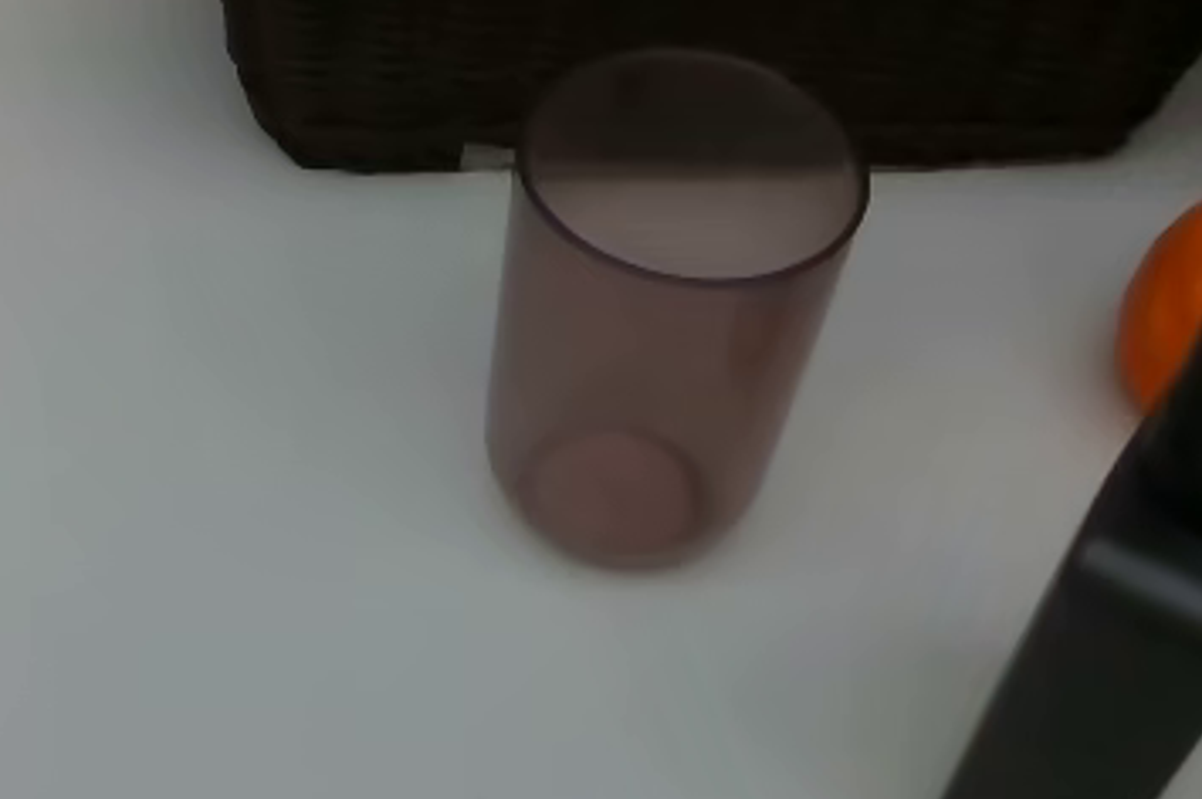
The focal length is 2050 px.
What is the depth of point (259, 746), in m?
0.43
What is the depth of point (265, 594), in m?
0.45
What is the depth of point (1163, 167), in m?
0.55
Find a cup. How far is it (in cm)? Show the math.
Pixel: (689, 198)
Edges: (552, 542), (737, 58)
Size in the image = sqrt((737 - 552)**2 + (542 - 58)**2) = 518 px
True size ~ 11.1 cm
Distance = focal length * true size / size in the image = 2050 * 11.1 / 518 = 43.9 cm
